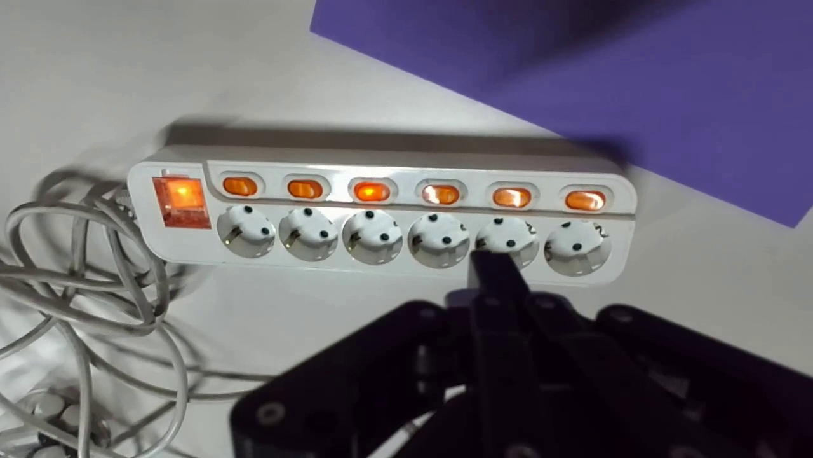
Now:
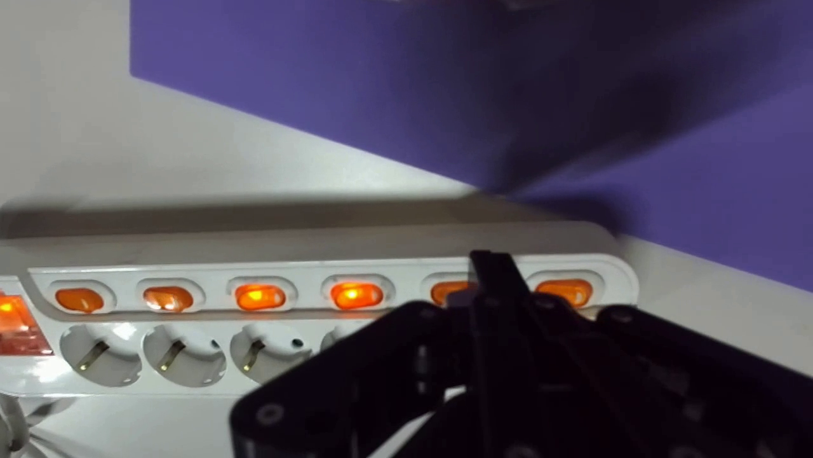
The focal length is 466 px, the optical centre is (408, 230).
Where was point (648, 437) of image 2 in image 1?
on the gripper
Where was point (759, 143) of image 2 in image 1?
[732, 104]
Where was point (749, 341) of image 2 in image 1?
[719, 255]
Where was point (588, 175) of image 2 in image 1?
[614, 121]
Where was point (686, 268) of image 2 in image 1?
[678, 195]
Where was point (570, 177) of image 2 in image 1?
[602, 122]
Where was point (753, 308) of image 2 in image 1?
[723, 229]
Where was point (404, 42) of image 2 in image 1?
[500, 20]
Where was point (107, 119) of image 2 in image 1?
[285, 62]
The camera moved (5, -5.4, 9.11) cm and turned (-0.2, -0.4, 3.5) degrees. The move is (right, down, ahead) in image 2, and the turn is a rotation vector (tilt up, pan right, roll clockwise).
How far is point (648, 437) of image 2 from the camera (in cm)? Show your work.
Same point in image 1: it moves with the camera, so can't triangulate
Depth ≈ 7.3 cm
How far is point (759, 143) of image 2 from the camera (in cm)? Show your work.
Same point in image 1: (732, 104)
Lens distortion: small
Without the rotation = (732, 104) rotated by (0.2, 0.4, -3.5) degrees = (729, 82)
Disparity in y = 82 - 143 = -61 px
Pixels from centre = 82 - 230 = -148 px
Depth = (focal length * move down - pixels from centre * move ahead) / disparity = (466 * (-5.4) - (-148) * 9.11) / (-61) = (-2516.4 - (-1348.28)) / (-61) = -1168.12 / (-61) = 19.1 cm
